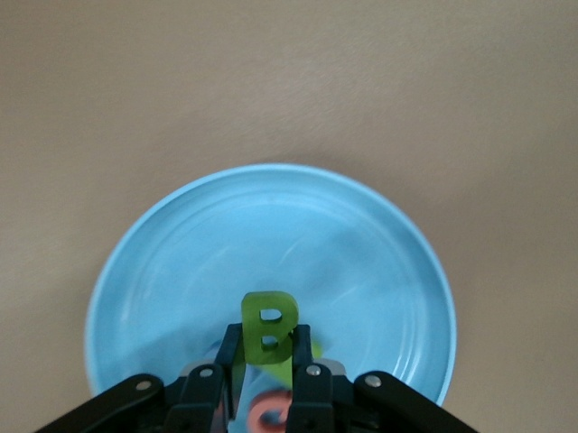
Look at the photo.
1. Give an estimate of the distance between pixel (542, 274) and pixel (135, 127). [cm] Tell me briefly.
Straight line: 25.7 cm.
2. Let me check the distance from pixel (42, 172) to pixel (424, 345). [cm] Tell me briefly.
~23.6 cm
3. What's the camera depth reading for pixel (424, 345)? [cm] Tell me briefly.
19.5 cm from the camera.
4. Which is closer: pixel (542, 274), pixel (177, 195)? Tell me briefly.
pixel (177, 195)
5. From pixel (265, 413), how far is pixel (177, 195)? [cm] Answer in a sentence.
The distance is about 14.0 cm.
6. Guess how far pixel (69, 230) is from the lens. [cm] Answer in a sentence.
Its depth is about 20.0 cm.
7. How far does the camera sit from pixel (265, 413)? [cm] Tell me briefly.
Looks like 20.9 cm.
